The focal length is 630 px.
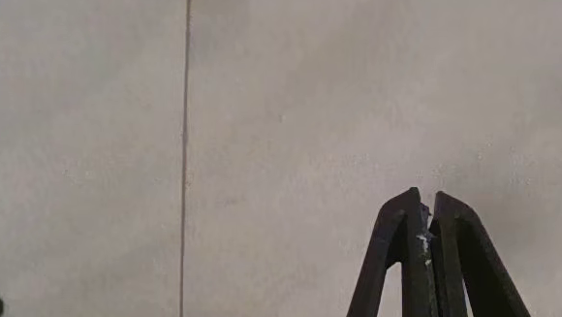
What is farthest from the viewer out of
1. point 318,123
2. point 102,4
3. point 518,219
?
point 102,4

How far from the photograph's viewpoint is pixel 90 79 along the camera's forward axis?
74.7cm

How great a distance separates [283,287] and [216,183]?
133 mm

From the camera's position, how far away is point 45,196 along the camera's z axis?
0.716 m

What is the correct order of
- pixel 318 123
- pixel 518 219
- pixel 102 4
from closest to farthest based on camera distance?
pixel 518 219, pixel 318 123, pixel 102 4

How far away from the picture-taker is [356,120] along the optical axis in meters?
0.685

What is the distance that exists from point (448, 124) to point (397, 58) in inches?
3.65

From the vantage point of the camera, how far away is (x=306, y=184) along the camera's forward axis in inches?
26.51

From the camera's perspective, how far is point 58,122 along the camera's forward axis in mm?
738

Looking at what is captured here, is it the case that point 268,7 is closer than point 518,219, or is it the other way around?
point 518,219

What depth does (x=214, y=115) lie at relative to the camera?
2.337ft

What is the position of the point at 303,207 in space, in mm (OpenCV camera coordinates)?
(26, 51, 667)

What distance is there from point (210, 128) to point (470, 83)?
28.5cm

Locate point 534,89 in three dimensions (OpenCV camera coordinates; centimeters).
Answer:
(27.4, -7.6, 66.3)

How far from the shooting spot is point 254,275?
654mm

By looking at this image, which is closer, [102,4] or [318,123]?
[318,123]

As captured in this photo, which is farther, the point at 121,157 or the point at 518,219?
the point at 121,157

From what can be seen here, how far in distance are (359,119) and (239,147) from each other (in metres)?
0.131

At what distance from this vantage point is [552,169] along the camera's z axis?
0.635 m

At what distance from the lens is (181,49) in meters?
0.741

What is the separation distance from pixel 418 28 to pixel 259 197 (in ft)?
0.836

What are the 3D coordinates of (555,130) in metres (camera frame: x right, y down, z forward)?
(0.293, -0.033, 0.647)

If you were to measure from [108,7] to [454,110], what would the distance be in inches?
16.02
